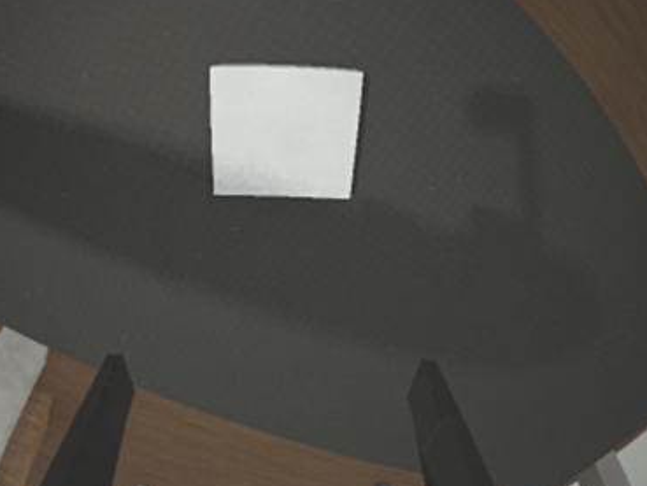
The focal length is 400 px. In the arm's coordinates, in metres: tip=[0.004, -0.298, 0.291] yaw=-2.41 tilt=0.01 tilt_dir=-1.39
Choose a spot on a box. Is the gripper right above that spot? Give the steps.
Box: pixel (284, 128)
Spot straight below the gripper: (273, 130)
Offset right in the image ≈ 0.009 m
Offset up in the image ≈ 0.001 m
Image right, in the arm's axes = (cos(yaw), sin(yaw)) = (cos(-2.41), sin(-2.41)) = (-0.744, -0.668)
Image up, in the arm's axes = (-sin(yaw), cos(yaw)) = (0.668, -0.744)
Move = offset right * image right + offset up * image up = 0.009 * (-0.744, -0.668) + 0.001 * (0.668, -0.744) = (-0.006, -0.007) m
Goal = tip + move = (0.004, -0.298) + (-0.006, -0.007) = (-0.002, -0.305) m
Length of the move = sqrt((-0.006)^2 + (-0.007)^2) = 0.009 m
Lined up (within 0.02 m)? 0.009 < 0.02, so yes
